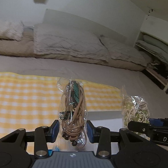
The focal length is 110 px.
[request] I want to know how far pixel x=46, y=52 is from the camera. Report lengths in m. Use a full sentence.
[reply] Pixel x=46, y=52 lies at roughly 0.725 m from the camera.
[request] In terms of distance from the camera, by what margin does pixel x=112, y=98 exceed pixel x=20, y=98, in m? Use a full sentence.
[reply] Along the optical axis, pixel x=112, y=98 lies beyond pixel x=20, y=98 by 0.226 m.
[request] How far does the camera sit from pixel x=72, y=127, in m? Use a full sentence.
[reply] The depth of pixel x=72, y=127 is 0.136 m.
[request] Work out how far pixel x=127, y=20 is from the camera's viewpoint. Report lengths in m. Use a full sentence.
[reply] Along the camera's viewing axis, pixel x=127, y=20 is 1.221 m out.
[request] Which is nearest the camera out of pixel x=73, y=74 and pixel x=100, y=108? Use a full sentence.
[reply] Between pixel x=73, y=74 and pixel x=100, y=108, the one closer to the camera is pixel x=100, y=108.
